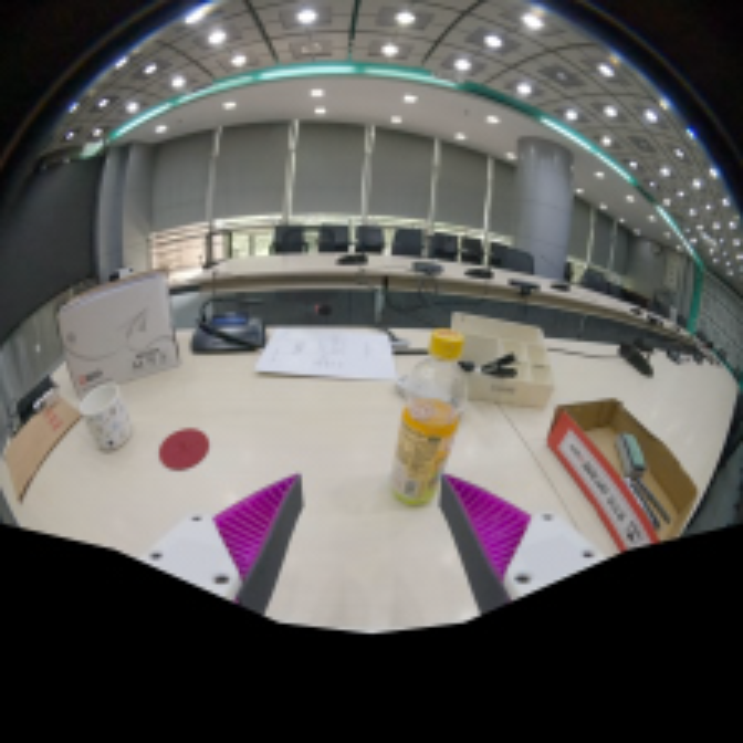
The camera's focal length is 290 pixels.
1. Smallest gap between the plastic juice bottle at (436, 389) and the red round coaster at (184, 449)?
26 cm.
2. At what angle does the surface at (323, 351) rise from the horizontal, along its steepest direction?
3 deg.
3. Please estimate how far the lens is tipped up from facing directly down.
61 deg.
